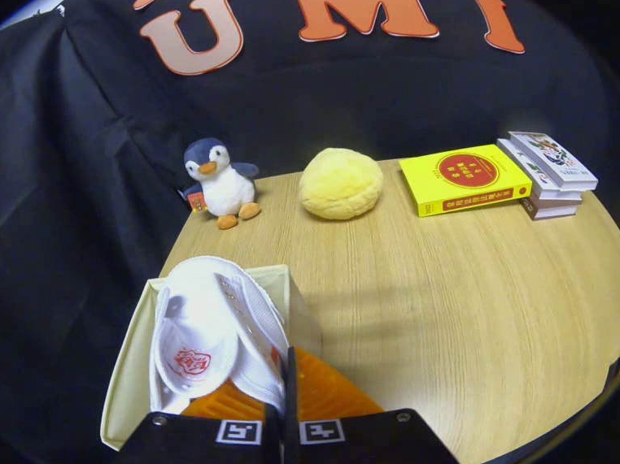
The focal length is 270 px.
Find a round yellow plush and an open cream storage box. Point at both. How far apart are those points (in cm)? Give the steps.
Round yellow plush: pixel (340, 183), depth ≈ 45.9 cm
Open cream storage box: pixel (127, 378), depth ≈ 20.7 cm
Difference across the image ≈ 38.7 cm
Depth difference = 45.9 - 20.7 = 25.2 cm
Distance = √(difference across the image² + depth difference²) = √(38.7² + 25.2²) = 46.2 cm
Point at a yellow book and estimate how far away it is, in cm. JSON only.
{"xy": [464, 179], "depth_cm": 43.3}
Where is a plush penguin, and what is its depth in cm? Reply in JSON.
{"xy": [221, 183], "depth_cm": 56.7}
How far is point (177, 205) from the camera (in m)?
1.009
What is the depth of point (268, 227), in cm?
58.2
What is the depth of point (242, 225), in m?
0.616
